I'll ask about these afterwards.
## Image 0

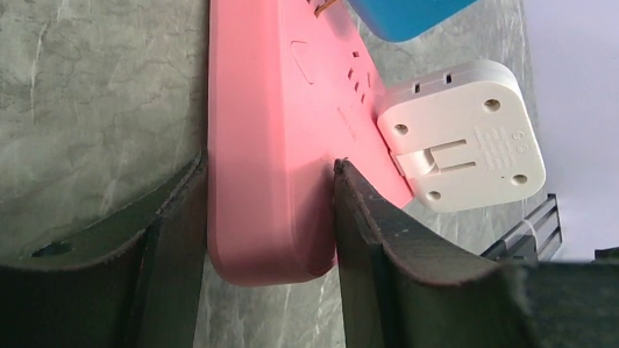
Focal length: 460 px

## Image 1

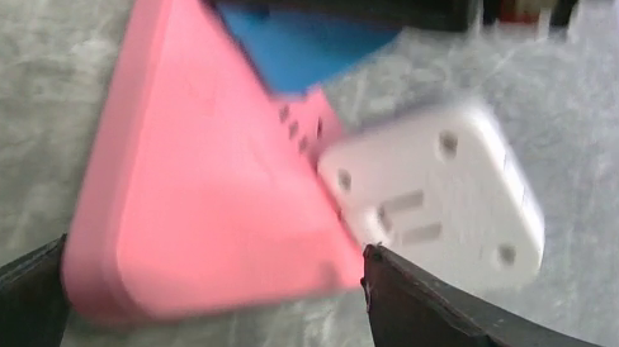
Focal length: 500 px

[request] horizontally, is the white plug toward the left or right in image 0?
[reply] right
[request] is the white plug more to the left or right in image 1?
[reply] right
